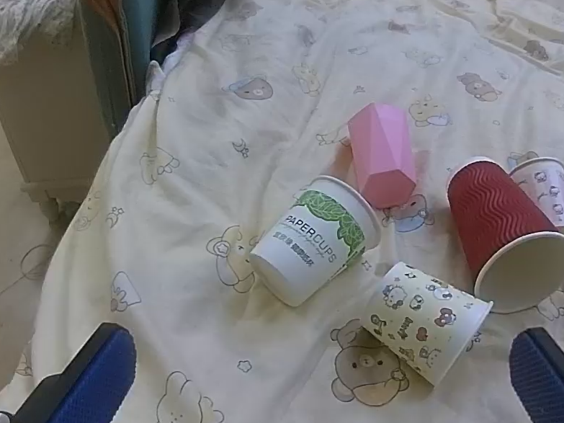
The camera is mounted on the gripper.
**Question:** The red ribbed cup located at (509, 237) would fall on which page of a book spread, right or left, if the image is printed mirrored?
**Answer:** left

**Question:** Facing the same way as the lens, would the red ribbed cup located at (509, 237) be off to your right or left?
**Answer:** right

**Question:** Is a small rightward camera yaw a good way to centre the cartoon-print cup located at (423, 320)?
**Answer:** yes

**Question:** Taking image rows numbered from the bottom, is the row of the pink faceted cup located at (382, 161) minus the row of the cartoon-print cup located at (423, 320) positive or negative?
**Answer:** positive

**Question:** If someone viewed this photo upside down, would the pink faceted cup located at (382, 161) look lower than the red ribbed cup located at (509, 237) to them?
**Answer:** yes

**Question:** If this photo were turned upside down, which would then appear higher in it: the pink-print cup located at (545, 194) or the cartoon-print cup located at (423, 320)?
**Answer:** the cartoon-print cup

